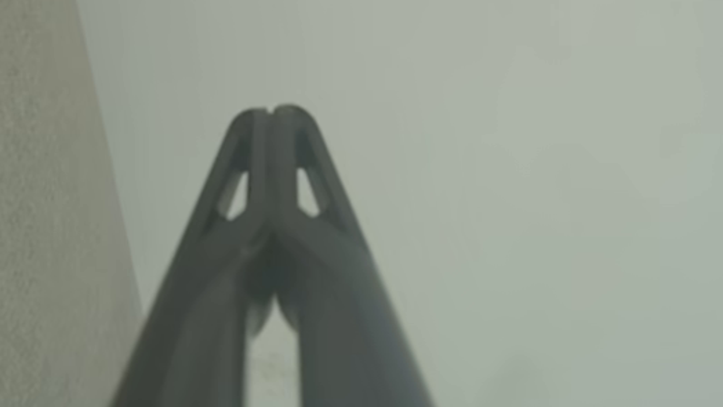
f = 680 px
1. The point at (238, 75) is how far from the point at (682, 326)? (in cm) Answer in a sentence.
The distance is about 71.4 cm.
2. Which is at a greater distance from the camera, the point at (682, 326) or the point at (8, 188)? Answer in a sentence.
The point at (682, 326) sits farther back.
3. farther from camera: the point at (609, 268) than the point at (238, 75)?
yes
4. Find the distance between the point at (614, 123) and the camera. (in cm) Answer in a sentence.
The camera is 74.5 cm from the point at (614, 123).
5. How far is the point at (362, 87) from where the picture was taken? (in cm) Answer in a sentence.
I'd estimate 68.5 cm.
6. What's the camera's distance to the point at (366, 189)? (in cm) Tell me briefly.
77.6 cm, roughly.
